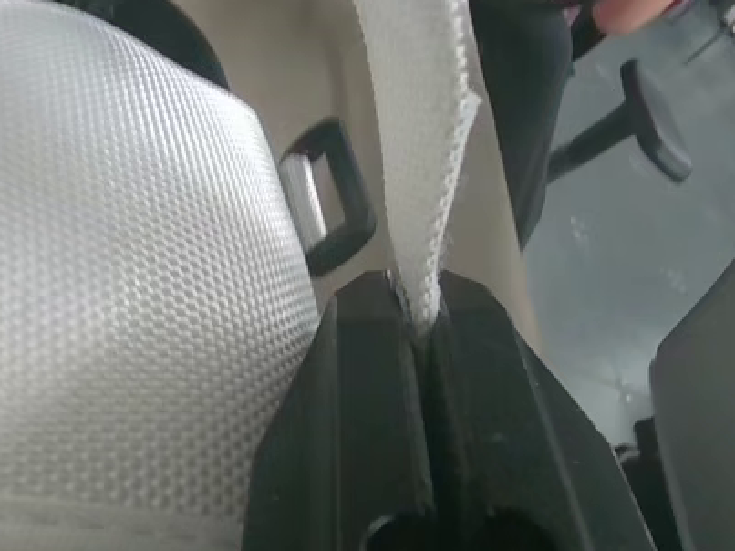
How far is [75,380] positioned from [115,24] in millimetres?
104

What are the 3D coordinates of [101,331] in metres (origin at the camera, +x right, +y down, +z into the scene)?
(-0.029, 0.006, 0.078)

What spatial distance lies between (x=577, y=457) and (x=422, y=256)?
0.03m

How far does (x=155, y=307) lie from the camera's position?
0.08 m

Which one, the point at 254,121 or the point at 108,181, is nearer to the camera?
the point at 108,181

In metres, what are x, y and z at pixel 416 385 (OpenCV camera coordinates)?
(0.005, 0.011, 0.071)

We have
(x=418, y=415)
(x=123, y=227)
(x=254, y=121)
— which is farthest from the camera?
(x=254, y=121)

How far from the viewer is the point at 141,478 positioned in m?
0.07

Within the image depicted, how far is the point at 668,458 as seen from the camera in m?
0.28

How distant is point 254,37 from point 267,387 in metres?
0.16

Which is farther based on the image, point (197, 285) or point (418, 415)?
point (197, 285)

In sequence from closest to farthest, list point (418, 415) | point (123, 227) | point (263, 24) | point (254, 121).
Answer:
point (418, 415)
point (123, 227)
point (254, 121)
point (263, 24)

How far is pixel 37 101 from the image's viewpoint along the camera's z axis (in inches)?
3.69

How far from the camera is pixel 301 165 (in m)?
0.15

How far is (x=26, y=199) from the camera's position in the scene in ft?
0.27

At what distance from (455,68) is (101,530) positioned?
0.191 ft

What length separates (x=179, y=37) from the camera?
166 mm

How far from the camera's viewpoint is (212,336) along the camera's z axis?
8.3cm

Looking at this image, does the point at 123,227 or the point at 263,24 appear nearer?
the point at 123,227

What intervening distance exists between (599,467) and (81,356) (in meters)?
0.05

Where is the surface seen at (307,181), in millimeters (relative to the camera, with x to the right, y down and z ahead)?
(-12, -19, 147)

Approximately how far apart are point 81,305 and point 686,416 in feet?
0.84

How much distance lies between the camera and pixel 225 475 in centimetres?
7.6
